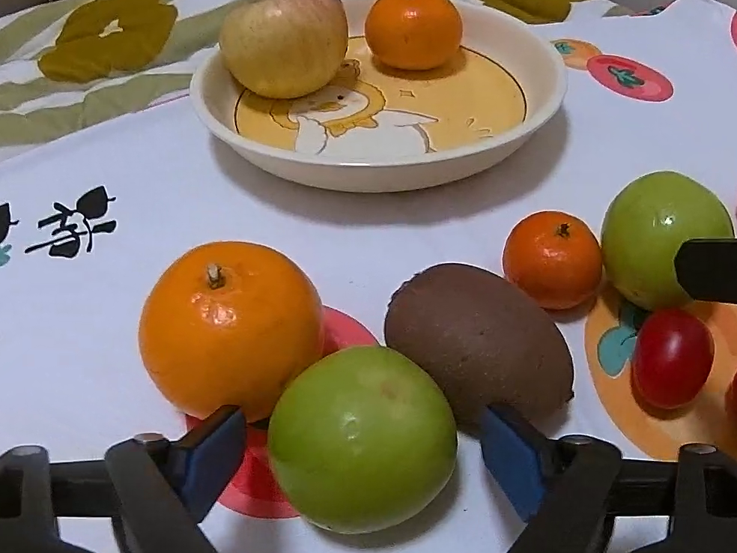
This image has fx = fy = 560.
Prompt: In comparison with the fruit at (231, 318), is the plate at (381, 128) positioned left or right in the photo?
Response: Right

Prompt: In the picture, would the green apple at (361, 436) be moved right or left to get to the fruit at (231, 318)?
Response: Left

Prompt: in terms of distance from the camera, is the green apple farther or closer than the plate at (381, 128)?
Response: Closer

